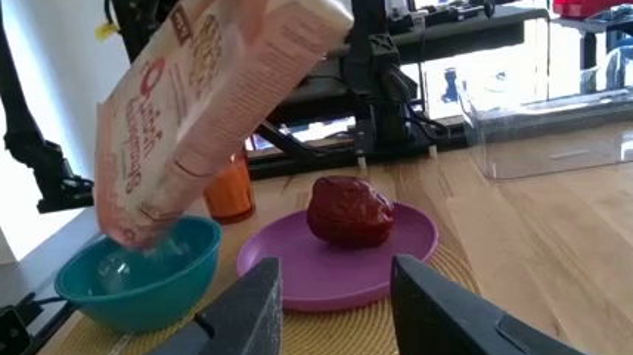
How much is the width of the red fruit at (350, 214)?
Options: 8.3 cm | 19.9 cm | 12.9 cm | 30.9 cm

8.3 cm

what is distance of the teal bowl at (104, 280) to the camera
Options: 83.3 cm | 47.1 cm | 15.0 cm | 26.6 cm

47.1 cm

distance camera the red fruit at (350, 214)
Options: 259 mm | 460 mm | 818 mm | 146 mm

460 mm

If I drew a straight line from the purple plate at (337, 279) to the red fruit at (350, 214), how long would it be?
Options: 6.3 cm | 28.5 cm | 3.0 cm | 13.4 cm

6.3 cm

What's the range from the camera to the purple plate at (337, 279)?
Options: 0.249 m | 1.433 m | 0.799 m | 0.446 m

0.446 m

